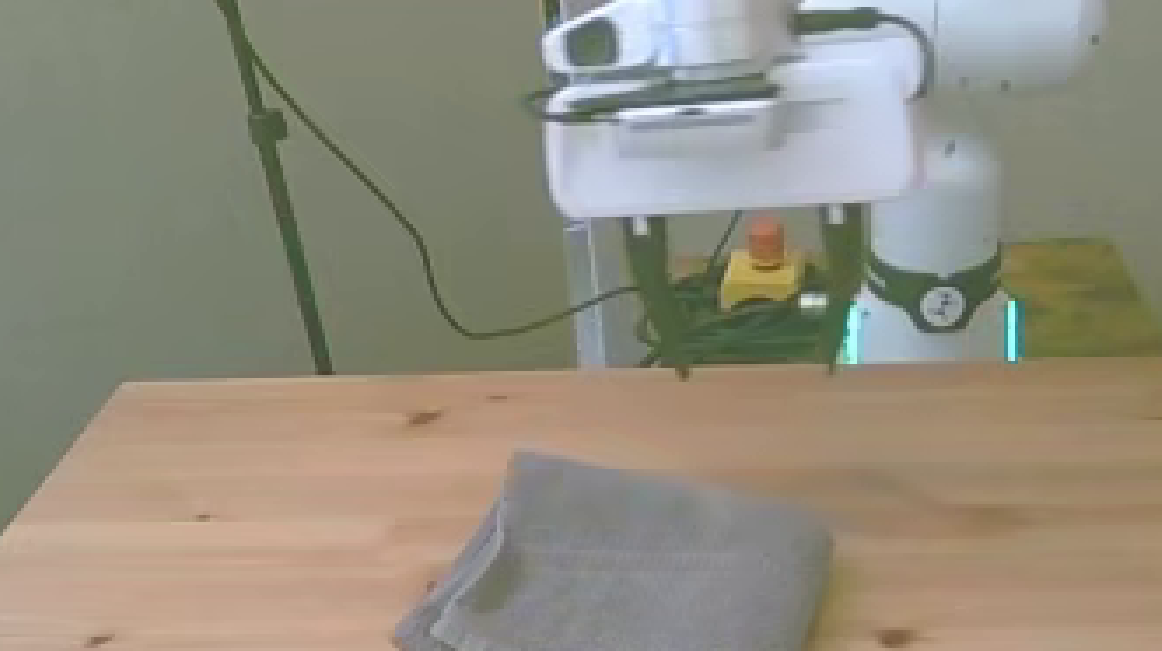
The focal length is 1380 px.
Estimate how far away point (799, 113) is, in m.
0.698
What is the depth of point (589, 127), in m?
0.729
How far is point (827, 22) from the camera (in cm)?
68.5
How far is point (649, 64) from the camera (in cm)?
68.2
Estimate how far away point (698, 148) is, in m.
0.716
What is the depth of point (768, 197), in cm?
71.9
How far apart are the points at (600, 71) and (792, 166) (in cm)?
10.9
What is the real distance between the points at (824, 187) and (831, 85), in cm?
5.1
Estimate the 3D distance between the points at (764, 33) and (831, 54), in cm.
3.5
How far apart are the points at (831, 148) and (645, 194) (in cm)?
10.4
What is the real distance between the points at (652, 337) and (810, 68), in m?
0.177
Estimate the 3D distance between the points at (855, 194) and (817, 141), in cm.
3.3
